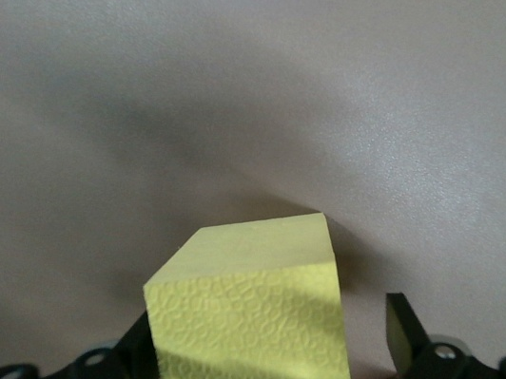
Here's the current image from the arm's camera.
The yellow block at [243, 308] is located 56 mm from the end effector's fingertips.
